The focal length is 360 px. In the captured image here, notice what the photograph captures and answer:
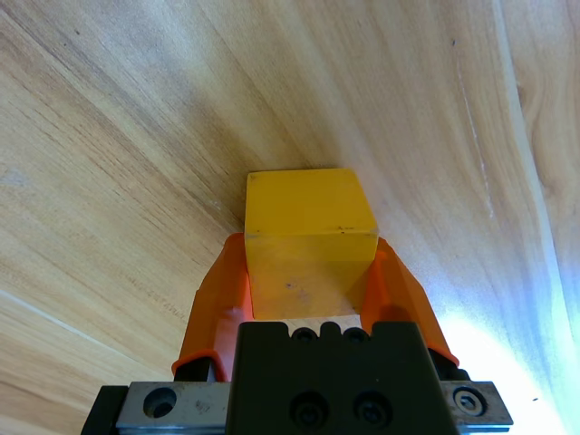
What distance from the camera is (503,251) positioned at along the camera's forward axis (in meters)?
0.180

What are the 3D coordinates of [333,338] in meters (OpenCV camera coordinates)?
(0.010, 0.025, 0.079)

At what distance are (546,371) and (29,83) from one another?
355mm

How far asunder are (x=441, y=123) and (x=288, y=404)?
11.3 cm

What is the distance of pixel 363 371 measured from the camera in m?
0.070

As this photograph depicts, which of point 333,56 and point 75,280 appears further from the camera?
point 75,280

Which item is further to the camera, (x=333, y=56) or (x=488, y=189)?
(x=488, y=189)

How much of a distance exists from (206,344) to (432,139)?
4.30 inches

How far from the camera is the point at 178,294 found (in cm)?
16.7

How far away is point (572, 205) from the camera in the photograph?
16.7 centimetres

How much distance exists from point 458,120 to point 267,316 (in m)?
0.103

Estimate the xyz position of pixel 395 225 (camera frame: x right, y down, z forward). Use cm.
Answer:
(4.7, 0.0, 15.9)

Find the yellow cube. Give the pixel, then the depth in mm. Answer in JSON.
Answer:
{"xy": [312, 240], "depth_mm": 110}

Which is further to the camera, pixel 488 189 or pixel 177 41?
pixel 488 189

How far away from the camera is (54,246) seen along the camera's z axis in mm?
142

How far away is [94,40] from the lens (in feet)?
0.334

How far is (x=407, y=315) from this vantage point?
0.097m

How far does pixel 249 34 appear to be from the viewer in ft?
0.349
